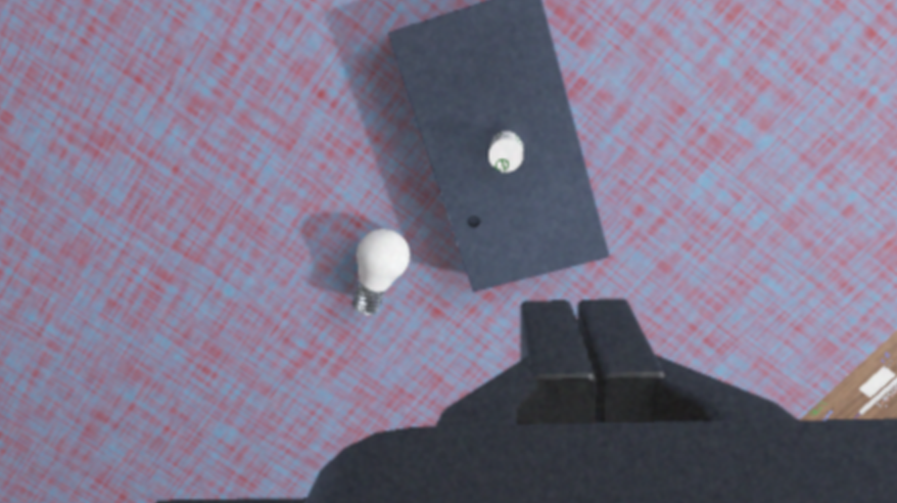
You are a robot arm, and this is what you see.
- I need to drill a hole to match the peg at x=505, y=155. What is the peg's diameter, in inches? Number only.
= 0.5
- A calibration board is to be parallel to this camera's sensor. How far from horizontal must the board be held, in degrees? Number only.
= 21
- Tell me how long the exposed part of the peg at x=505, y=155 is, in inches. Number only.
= 0.5
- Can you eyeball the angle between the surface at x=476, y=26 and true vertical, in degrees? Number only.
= 90
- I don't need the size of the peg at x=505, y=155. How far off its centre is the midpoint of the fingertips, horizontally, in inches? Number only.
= 0.7
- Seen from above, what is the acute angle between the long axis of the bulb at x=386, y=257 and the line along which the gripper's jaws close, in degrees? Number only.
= 68
